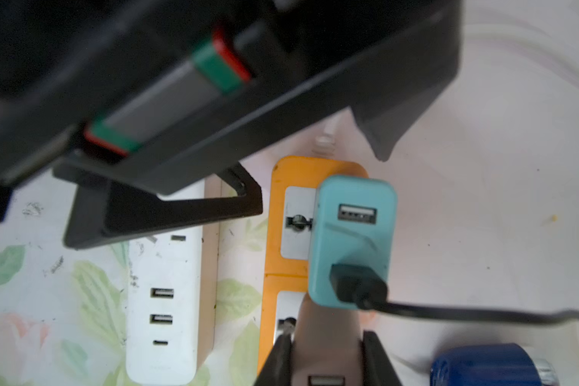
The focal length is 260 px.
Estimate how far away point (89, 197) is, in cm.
7.8
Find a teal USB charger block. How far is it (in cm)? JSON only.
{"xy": [353, 224], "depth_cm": 9.0}
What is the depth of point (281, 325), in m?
0.14
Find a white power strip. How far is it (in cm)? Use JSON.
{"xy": [163, 298], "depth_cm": 15.1}
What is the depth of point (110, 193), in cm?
7.8
